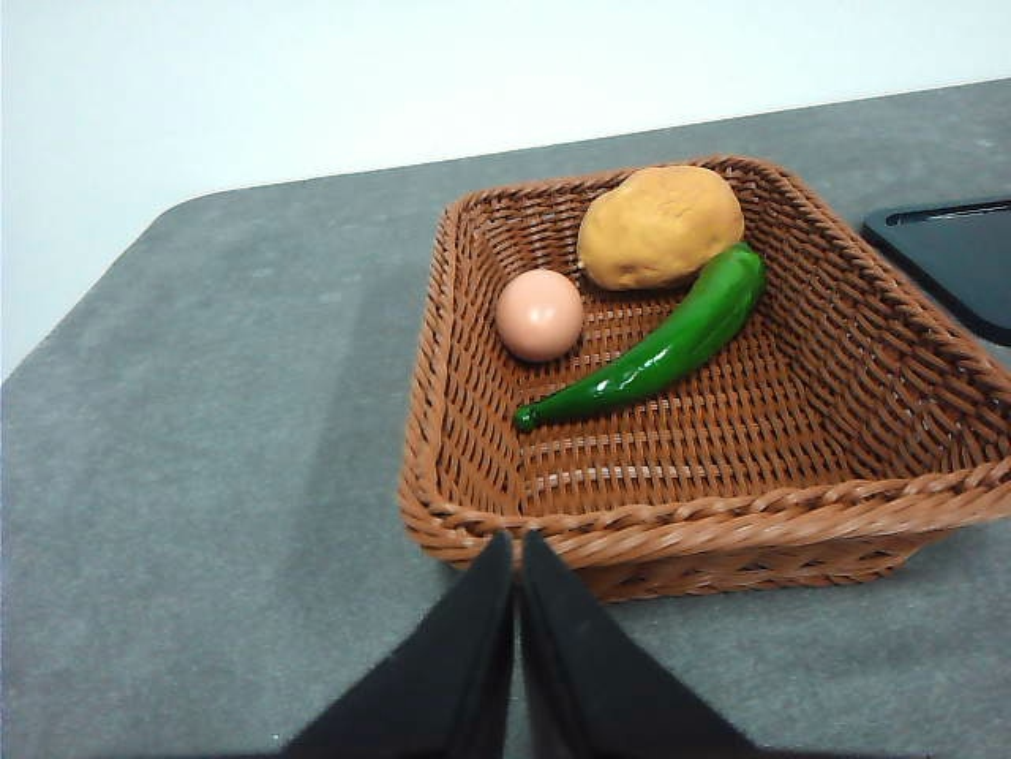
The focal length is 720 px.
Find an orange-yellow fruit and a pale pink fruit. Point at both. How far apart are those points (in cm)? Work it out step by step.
Orange-yellow fruit: at (662, 226), depth: about 36.5 cm
Pale pink fruit: at (537, 313), depth: about 33.7 cm
Gap in the image plane: about 7.9 cm
Depth gap = 36.5 - 33.7 = 2.8 cm
Total distance = sqrt(gap in the image plane^2 + depth gap^2) = sqrt(7.9^2 + 2.8^2) = 8.4 cm
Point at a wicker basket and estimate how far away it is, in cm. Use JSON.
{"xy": [476, 524], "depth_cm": 20.3}
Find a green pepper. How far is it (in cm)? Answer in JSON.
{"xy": [656, 353], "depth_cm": 31.6}
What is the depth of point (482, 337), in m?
0.335
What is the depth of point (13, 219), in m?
0.686
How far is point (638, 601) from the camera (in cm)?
25.0
